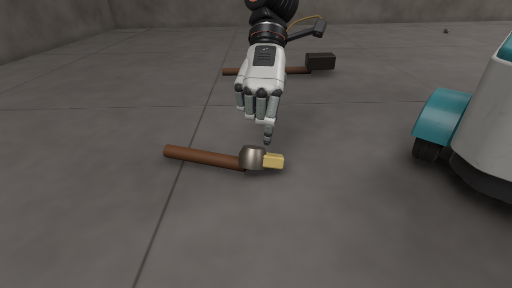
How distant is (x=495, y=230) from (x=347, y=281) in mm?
229

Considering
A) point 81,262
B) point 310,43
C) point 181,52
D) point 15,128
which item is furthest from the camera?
point 310,43

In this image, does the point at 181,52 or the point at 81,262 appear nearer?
the point at 81,262

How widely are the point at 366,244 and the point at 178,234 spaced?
249 millimetres

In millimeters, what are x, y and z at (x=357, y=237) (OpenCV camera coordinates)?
(135, 124, 333)

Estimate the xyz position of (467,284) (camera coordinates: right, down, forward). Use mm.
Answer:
(235, 156, 279)

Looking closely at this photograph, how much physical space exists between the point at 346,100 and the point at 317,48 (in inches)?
27.40

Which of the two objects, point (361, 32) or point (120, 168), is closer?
point (120, 168)

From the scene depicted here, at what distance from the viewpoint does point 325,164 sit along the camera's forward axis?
18.42 inches

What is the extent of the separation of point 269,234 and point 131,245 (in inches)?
7.17

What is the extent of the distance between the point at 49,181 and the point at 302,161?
1.493 feet

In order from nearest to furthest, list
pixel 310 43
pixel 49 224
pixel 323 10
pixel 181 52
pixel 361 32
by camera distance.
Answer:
pixel 49 224
pixel 181 52
pixel 310 43
pixel 361 32
pixel 323 10

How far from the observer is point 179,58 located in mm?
1179

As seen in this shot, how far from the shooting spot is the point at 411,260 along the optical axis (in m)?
0.304

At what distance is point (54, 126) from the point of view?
24.32 inches

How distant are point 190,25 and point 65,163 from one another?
187.0 cm

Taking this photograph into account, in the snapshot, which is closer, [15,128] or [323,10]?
[15,128]

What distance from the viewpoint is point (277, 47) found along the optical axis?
397mm

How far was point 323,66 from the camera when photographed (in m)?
0.899

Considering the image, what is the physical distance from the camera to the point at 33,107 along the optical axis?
72.0 cm

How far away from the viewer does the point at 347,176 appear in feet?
1.436

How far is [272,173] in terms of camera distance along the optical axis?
44.9cm

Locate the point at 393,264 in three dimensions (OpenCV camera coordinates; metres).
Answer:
(0.165, 0.144, 0.300)
